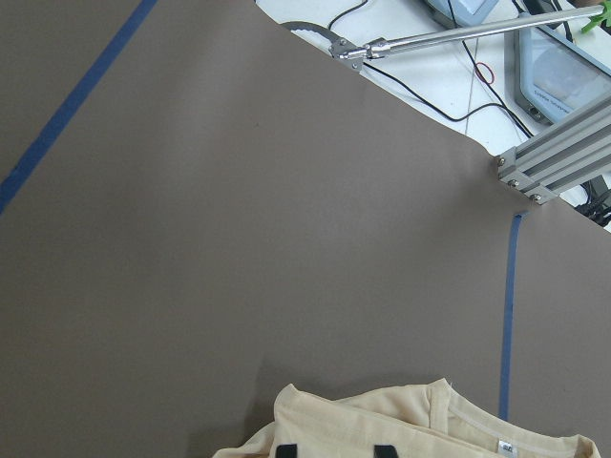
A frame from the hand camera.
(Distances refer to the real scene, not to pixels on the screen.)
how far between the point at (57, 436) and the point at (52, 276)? ~3.5 inches
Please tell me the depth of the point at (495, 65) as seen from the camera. ~29.8 inches
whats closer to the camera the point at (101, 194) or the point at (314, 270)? The point at (101, 194)
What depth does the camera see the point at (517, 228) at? ~18.1 inches
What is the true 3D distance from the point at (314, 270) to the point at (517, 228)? ~9.7 inches
